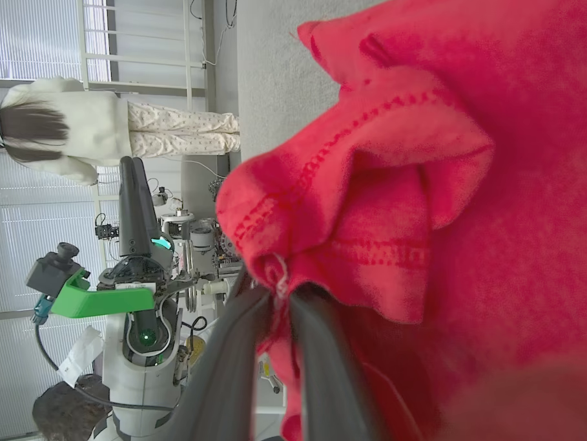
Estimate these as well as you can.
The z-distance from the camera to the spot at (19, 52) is 2365 millimeters.
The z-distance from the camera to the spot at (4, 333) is 2512 millimeters.
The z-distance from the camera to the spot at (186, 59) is 2930 millimeters.
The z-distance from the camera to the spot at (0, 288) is 2465 millimeters.
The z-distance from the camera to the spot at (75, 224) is 2603 millimeters.
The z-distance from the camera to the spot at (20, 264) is 2490 millimeters.
